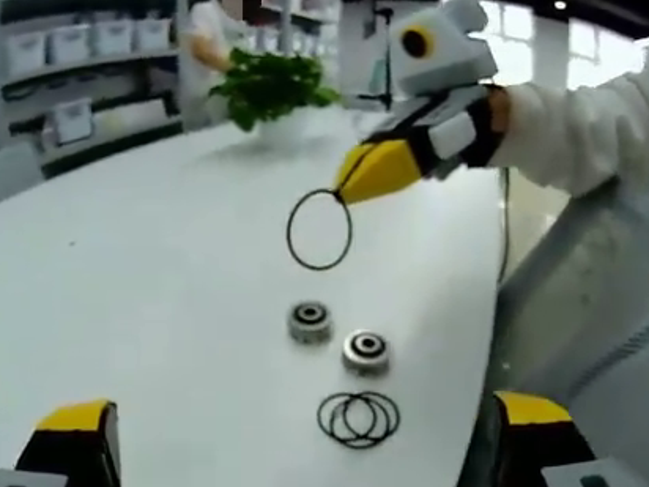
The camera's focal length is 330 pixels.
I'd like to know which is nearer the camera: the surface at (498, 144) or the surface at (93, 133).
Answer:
The surface at (498, 144)
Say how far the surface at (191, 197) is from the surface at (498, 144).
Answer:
About 1.8 ft
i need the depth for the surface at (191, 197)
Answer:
About 2.0 ft
